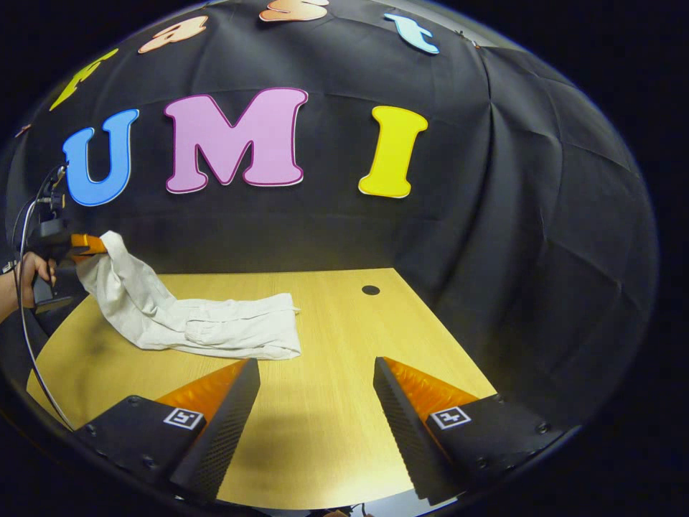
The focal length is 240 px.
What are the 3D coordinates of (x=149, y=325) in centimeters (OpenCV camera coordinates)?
(-46.7, 18.6, 38.5)

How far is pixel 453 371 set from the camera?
40.6 cm

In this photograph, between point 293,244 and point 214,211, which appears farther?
point 293,244

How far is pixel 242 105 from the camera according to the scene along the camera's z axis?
399 mm

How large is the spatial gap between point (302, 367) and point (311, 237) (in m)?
0.417

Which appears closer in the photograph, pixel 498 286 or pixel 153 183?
pixel 153 183

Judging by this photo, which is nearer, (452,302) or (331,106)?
(331,106)

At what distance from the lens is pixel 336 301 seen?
621 mm

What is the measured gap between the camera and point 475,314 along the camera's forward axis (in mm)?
734

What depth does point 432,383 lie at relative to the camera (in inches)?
4.10

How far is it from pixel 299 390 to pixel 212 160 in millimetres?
621

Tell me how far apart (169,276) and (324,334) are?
22.66 inches

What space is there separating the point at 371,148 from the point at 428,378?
0.603 meters

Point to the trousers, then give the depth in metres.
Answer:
[193,316], 0.448 metres

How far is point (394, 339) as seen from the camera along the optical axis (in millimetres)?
501

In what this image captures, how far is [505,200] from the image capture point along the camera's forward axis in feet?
1.990

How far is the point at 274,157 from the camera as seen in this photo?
1.658 ft

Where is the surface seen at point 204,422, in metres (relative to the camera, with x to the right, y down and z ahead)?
(-0.054, 0.076, 0.056)
